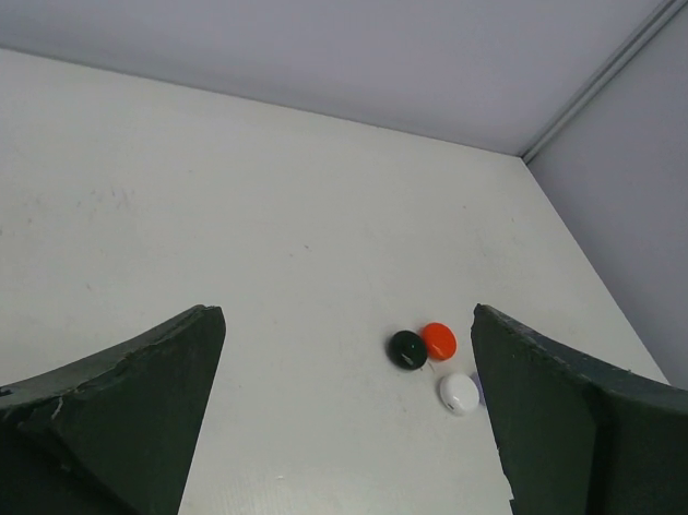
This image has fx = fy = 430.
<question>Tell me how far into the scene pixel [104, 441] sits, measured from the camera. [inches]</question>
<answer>3.1</answer>
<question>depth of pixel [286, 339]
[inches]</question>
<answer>18.2</answer>
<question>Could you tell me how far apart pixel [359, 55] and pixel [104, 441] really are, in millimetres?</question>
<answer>716</answer>
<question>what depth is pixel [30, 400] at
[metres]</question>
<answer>0.065</answer>
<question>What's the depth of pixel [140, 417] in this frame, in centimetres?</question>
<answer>9.3</answer>
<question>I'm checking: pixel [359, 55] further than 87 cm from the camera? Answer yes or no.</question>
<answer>No</answer>
